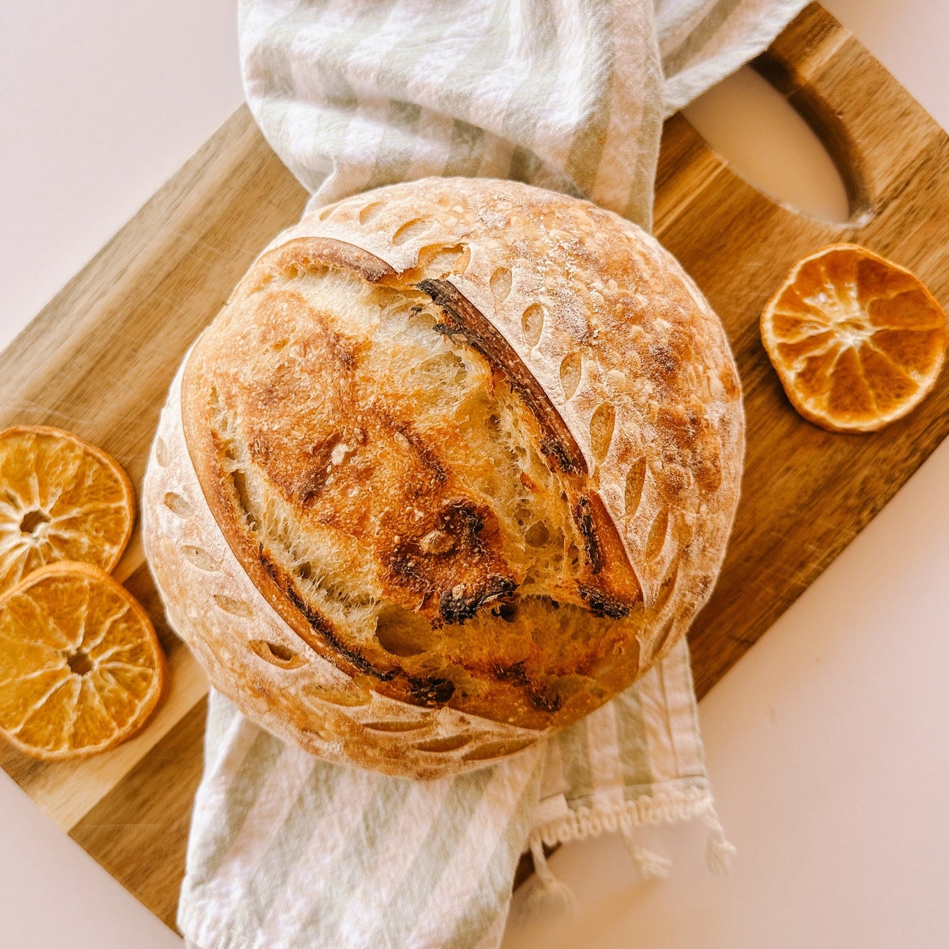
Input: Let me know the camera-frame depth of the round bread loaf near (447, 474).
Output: 32.1 centimeters
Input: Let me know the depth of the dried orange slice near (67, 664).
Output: 41.6 centimeters
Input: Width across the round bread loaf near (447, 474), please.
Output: 18.9 centimeters
